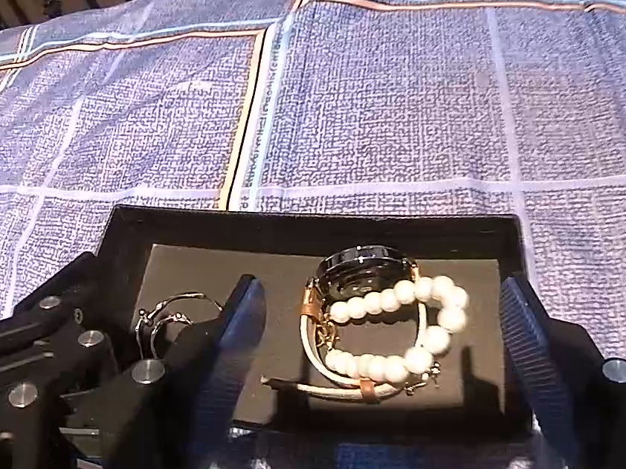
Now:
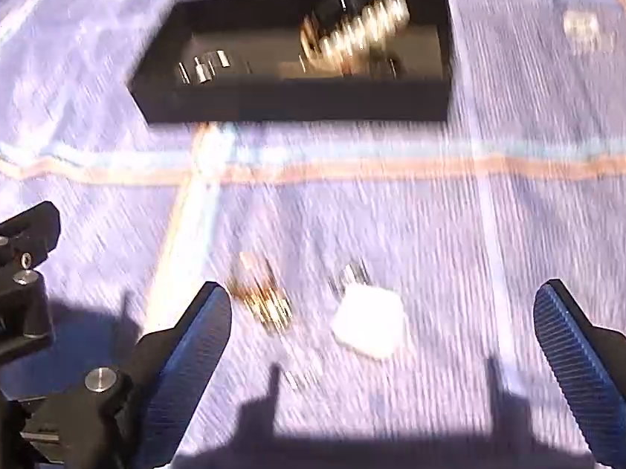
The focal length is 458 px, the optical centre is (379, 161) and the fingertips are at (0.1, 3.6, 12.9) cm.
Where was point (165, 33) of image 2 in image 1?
[119, 237]
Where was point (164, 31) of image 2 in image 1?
[118, 235]
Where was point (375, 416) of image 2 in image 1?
out of view
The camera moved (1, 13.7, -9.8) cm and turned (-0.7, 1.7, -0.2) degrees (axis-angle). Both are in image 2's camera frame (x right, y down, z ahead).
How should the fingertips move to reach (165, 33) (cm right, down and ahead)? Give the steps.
Match in image 1: (119, 237)
Lens distortion: too large to triangulate
Depth ≈ 28.8 cm
Right of the camera ≈ -15.0 cm
Down from the camera ≈ -9.0 cm
From the fingertips = (right, down, depth) − fingertips = (-15.0, -9.0, 28.8) − (0.1, 3.6, 12.9) = (-15.1, -12.6, 15.9) cm
Between the fingers? no
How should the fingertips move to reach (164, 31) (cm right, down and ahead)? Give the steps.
Match in image 1: (118, 235)
Lens distortion: too large to triangulate
Depth ≈ 28.6 cm
Right of the camera ≈ -15.0 cm
Down from the camera ≈ -9.1 cm
From the fingertips = (right, down, depth) − fingertips = (-15.0, -9.1, 28.6) − (0.1, 3.6, 12.9) = (-15.1, -12.7, 15.7) cm
Between the fingers? no
